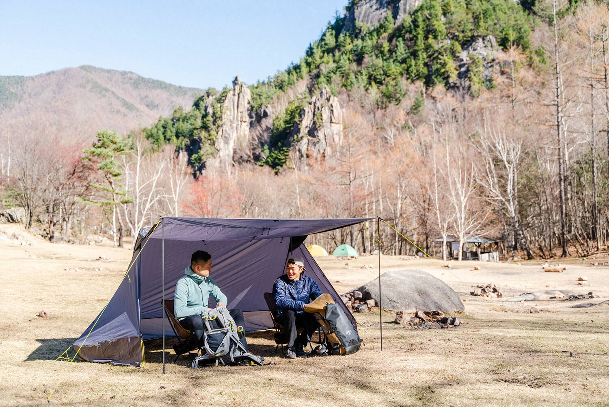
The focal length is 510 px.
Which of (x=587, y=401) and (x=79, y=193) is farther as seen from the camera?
(x=79, y=193)

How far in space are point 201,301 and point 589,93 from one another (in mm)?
36640

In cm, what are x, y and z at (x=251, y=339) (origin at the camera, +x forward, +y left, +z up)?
(724, 75, -193)

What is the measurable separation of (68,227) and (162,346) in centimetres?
3231

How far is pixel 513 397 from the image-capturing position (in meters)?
4.18

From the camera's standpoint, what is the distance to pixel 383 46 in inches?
2982

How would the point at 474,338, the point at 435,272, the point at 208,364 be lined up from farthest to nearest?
1. the point at 435,272
2. the point at 474,338
3. the point at 208,364

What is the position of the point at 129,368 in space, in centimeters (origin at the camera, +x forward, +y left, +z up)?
(553, 189, -178)

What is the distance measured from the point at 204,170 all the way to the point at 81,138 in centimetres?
2811

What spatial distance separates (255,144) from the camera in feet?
237

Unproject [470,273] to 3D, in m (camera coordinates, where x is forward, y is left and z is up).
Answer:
(17.52, -5.69, -2.41)

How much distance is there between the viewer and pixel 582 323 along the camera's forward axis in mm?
8156

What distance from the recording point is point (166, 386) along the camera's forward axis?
15.6 ft

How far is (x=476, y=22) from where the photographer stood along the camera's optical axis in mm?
67312

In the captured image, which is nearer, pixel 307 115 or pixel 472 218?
pixel 472 218

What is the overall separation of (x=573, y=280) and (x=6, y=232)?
29828mm

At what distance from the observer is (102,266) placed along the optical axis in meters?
17.0

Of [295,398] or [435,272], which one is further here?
[435,272]

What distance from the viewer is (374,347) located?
256 inches

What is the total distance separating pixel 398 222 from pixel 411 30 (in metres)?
49.3

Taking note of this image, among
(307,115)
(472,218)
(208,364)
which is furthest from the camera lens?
(307,115)

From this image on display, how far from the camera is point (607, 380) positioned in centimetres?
460

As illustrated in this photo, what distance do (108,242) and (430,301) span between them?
3505cm
